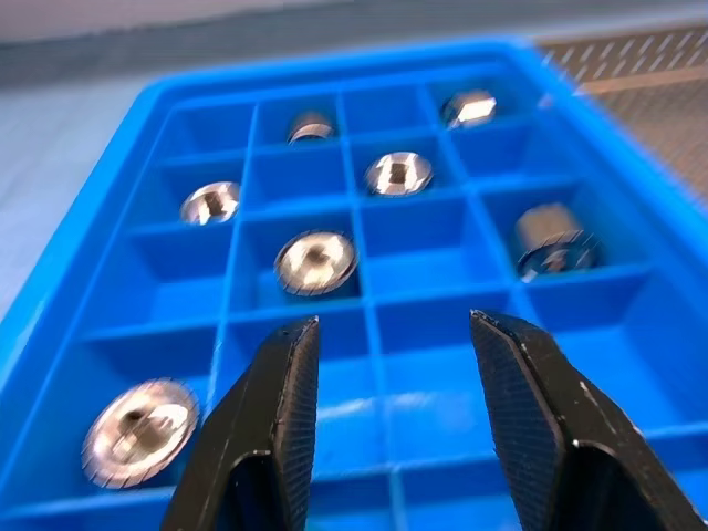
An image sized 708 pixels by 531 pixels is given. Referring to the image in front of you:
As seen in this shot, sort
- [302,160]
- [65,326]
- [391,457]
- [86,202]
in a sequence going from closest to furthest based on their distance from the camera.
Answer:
1. [391,457]
2. [65,326]
3. [86,202]
4. [302,160]

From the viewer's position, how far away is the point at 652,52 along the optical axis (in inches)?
12.80

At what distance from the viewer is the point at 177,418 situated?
0.139 m

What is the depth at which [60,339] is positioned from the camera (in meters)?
0.138

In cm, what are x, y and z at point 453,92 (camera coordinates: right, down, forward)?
(5.8, -10.5, 26.0)

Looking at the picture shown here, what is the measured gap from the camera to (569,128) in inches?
7.87

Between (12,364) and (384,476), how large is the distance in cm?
10.8

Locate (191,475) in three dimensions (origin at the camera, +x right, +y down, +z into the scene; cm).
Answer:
(-2.3, 2.9, 6.0)

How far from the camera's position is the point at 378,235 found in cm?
20.4

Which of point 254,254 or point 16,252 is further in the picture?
point 16,252

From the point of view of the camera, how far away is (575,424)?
64 mm

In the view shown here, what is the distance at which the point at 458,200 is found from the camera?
19.5 cm

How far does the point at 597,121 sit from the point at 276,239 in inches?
6.11

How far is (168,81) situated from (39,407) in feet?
0.653

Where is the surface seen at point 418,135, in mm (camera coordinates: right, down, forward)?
(32, -68, 224)

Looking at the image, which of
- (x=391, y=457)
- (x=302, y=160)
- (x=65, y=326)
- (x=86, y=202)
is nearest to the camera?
(x=391, y=457)

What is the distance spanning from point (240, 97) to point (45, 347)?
0.589ft

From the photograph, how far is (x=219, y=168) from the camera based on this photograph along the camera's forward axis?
227 millimetres

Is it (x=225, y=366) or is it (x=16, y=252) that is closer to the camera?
(x=225, y=366)

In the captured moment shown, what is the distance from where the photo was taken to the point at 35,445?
0.396 feet

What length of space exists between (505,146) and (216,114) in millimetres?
168

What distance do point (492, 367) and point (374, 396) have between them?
76 mm

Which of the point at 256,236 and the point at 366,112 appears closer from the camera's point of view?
the point at 256,236
